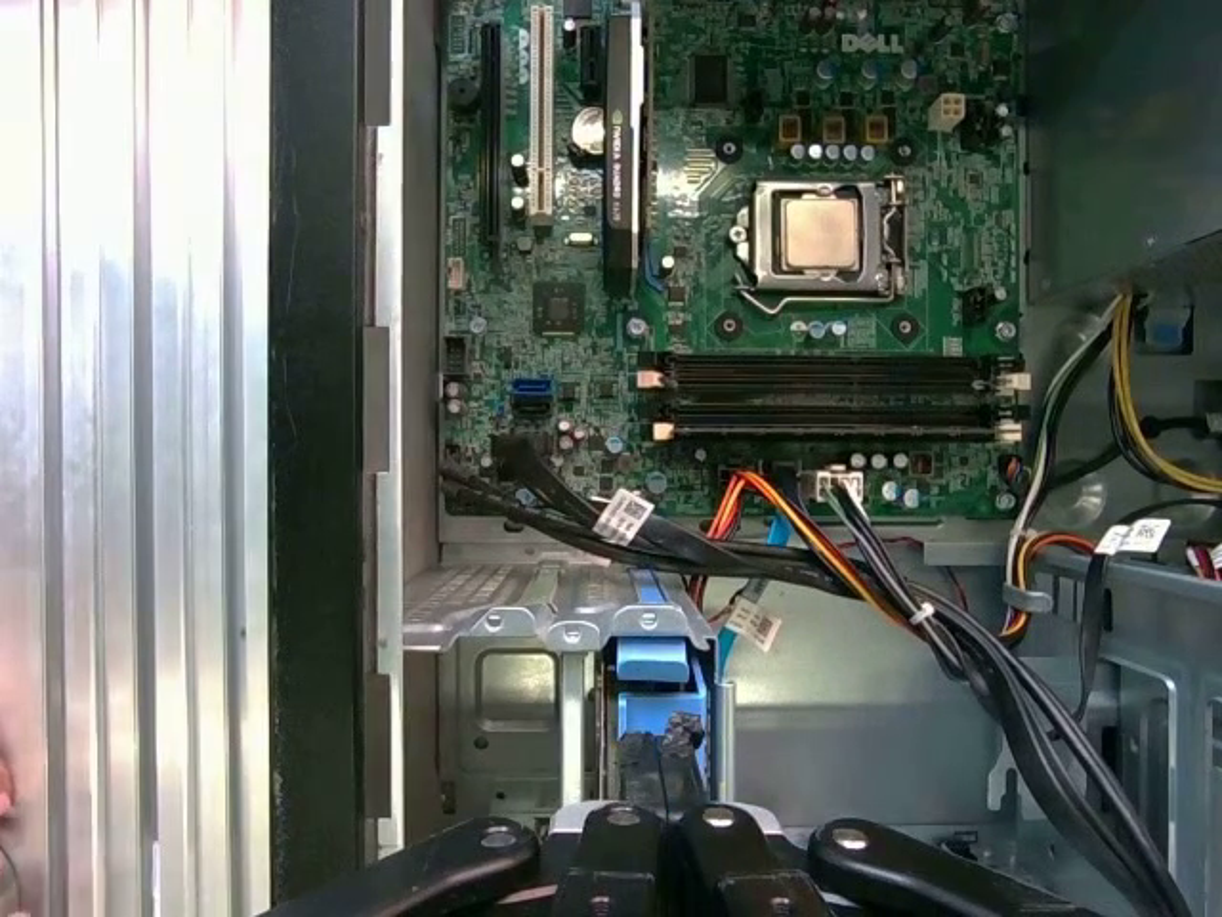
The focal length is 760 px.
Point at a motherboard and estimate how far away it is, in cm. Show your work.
Position in the image: (732, 218)
Opposite edges: (445, 259), (1020, 259)
Size in the image = 1020 - 445 = 575 px
Real size: about 24.4 cm
Distance = focal length * real size / size in the image = 760 * 24.4 / 575 = 32.3 cm
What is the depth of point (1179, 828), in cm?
23.0
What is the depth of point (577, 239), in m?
0.313
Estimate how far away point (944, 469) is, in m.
0.320
